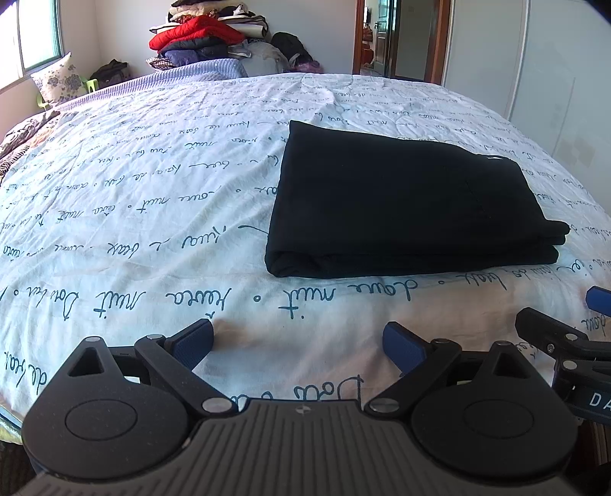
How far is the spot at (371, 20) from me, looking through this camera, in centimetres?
345.4
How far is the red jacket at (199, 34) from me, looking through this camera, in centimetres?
140.6
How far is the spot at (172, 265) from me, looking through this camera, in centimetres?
18.9
